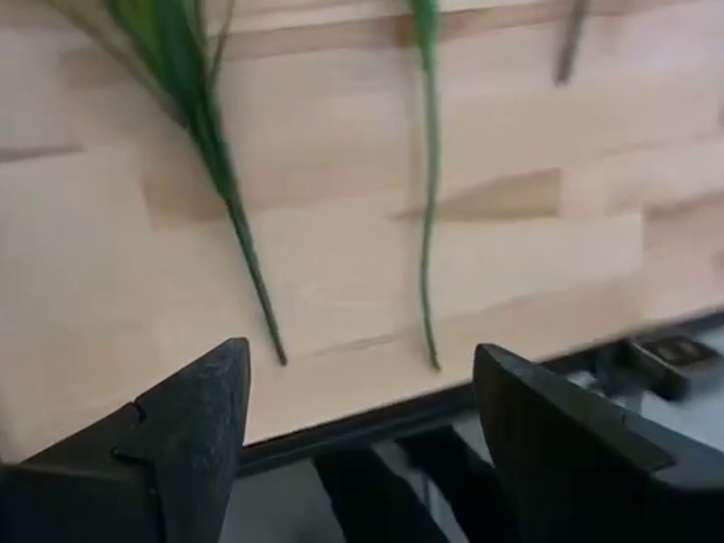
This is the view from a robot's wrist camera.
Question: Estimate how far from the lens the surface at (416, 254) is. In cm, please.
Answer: roughly 30.6 centimeters

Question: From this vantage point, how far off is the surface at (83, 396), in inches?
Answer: roughly 10.2 inches

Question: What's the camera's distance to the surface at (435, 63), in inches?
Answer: roughly 10.9 inches

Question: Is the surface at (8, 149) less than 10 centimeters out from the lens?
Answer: no

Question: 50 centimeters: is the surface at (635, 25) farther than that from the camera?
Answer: no

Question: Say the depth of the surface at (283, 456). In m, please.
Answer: roughly 0.312 meters

